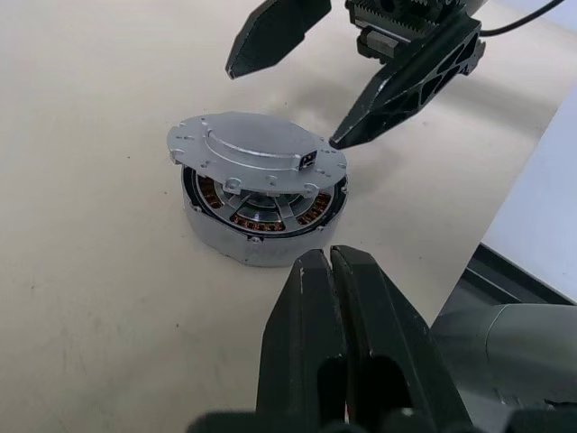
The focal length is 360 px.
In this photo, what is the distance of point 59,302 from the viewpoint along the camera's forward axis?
15.4cm

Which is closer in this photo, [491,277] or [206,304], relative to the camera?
[206,304]

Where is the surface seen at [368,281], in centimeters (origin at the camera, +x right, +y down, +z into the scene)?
(1.6, 1.3, 7.4)

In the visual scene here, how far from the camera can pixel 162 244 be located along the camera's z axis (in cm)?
18.0

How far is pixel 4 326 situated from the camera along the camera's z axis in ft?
0.475

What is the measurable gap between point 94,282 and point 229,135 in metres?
0.092

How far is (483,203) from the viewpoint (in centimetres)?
24.5

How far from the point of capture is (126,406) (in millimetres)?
135

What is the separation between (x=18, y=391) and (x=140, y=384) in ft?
0.143

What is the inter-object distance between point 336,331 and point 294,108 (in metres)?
0.227

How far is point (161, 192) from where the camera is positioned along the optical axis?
0.655 ft

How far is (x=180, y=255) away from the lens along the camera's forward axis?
17.8 cm

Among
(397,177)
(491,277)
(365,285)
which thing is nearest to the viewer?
(365,285)

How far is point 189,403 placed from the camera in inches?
5.48

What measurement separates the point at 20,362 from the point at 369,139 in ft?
0.539

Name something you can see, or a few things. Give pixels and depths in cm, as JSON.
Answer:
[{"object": "motor housing", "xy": [262, 245], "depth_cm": 16.7}, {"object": "rotor", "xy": [282, 208], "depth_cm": 17.2}, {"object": "round silver lid", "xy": [255, 150], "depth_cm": 15.6}]

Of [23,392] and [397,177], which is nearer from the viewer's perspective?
[23,392]

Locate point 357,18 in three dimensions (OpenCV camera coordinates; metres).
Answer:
(0.035, -0.104, 0.183)
